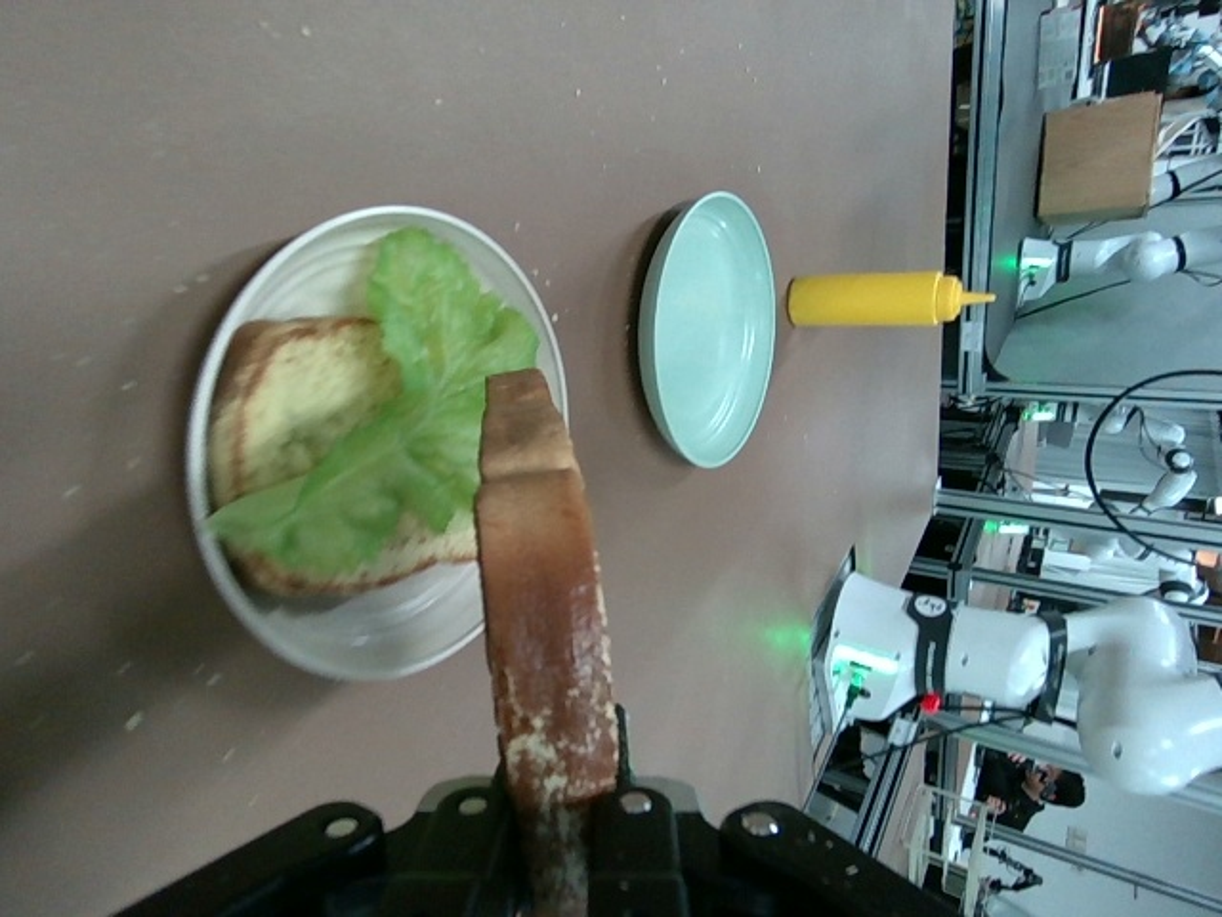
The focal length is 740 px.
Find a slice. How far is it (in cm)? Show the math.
Pixel: (545, 616)
Edges: (487, 649), (606, 636)
Size in the image = √((606 − 487)² + (649 − 636)²) = 120 px
Physical size ≈ 1.9 cm
Depth = focal length × physical size / size in the image = 740 × 1.9 / 120 = 11.7 cm
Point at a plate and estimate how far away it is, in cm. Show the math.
Pixel: (711, 295)
Edges: (707, 195), (707, 467)
Size in the image = 467 − 195 = 272 px
Physical size ≈ 19.6 cm
Depth = focal length × physical size / size in the image = 740 × 19.6 / 272 = 53.3 cm
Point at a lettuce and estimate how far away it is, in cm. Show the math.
Pixel: (451, 335)
Edges: (304, 572), (481, 288)
Size in the image = √((481 − 304)² + (572 − 288)²) = 335 px
Physical size ≈ 14.4 cm
Depth = focal length × physical size / size in the image = 740 × 14.4 / 335 = 31.8 cm
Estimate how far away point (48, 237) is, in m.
0.22
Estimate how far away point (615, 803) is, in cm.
11.7
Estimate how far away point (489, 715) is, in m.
0.42
